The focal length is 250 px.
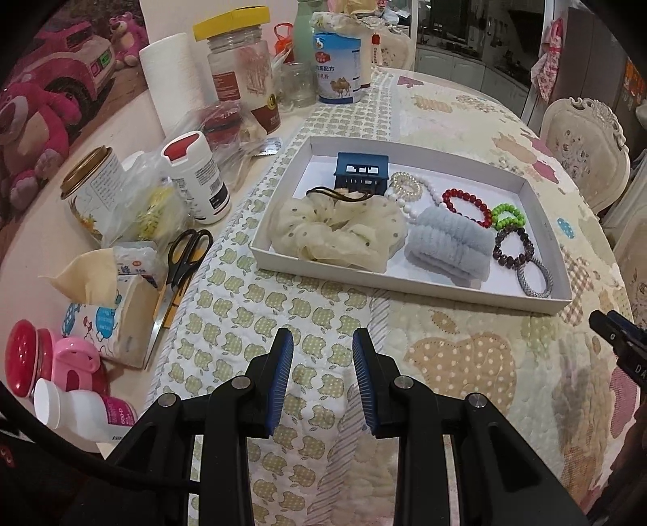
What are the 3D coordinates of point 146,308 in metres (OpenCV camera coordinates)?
(-0.182, 0.037, 0.208)

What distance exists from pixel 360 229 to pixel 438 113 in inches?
17.82

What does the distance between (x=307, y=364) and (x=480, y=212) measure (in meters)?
0.27

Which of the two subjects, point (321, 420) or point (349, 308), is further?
point (349, 308)

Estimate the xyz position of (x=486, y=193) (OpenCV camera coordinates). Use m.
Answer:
(0.230, -0.111, 0.284)

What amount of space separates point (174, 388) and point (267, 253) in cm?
15.1

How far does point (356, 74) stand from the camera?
0.40m

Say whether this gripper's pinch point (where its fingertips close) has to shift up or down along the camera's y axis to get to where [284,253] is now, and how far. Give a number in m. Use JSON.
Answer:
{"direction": "up", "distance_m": 0.051}

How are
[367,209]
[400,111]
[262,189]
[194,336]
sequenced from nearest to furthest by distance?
[194,336] < [367,209] < [262,189] < [400,111]

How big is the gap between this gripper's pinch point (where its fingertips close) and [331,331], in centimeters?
7.4

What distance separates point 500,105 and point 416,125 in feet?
1.72

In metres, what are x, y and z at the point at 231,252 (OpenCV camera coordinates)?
(-0.096, -0.020, 0.247)

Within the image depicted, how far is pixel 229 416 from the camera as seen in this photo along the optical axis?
0.06 m

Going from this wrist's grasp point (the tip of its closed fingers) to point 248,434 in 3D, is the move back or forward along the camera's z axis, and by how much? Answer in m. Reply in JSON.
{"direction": "back", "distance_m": 0.066}

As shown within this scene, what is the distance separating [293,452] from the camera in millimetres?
151

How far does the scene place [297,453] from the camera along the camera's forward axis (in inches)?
5.92

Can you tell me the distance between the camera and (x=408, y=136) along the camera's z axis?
1.208 feet

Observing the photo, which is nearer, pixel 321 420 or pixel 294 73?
pixel 321 420

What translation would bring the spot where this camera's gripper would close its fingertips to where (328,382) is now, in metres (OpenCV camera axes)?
(0.004, 0.051, 0.050)

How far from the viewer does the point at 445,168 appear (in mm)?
299

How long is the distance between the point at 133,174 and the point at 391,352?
1.043ft

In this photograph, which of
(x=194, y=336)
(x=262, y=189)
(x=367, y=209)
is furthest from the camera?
(x=262, y=189)

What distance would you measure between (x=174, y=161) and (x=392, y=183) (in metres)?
0.24

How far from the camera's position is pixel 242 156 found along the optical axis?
1.063 feet

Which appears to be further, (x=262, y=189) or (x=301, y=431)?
(x=262, y=189)

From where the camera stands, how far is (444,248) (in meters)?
0.20

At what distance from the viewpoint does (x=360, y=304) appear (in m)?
0.21
